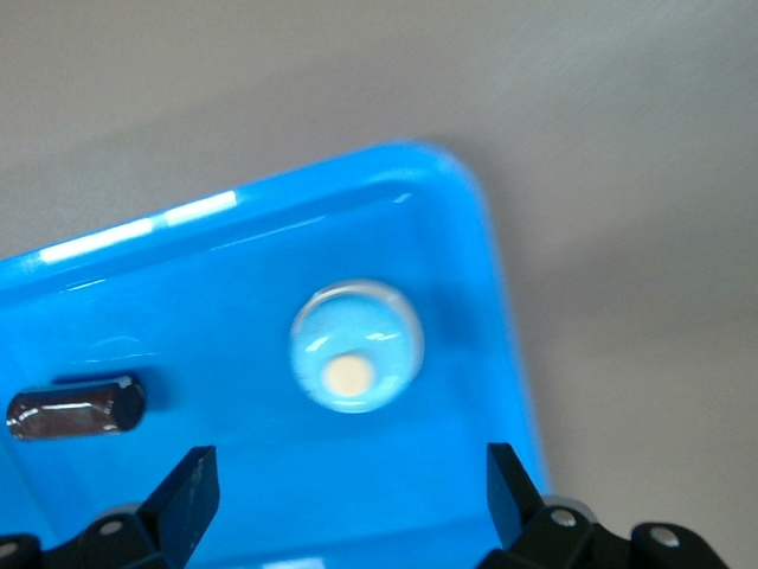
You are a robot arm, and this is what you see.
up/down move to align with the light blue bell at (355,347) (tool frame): up: 3 cm
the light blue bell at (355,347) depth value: 20 cm
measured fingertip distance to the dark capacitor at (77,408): 17 cm
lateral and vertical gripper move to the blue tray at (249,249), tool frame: left: 6 cm / up: 7 cm
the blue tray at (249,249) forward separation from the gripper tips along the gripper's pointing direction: 8 cm
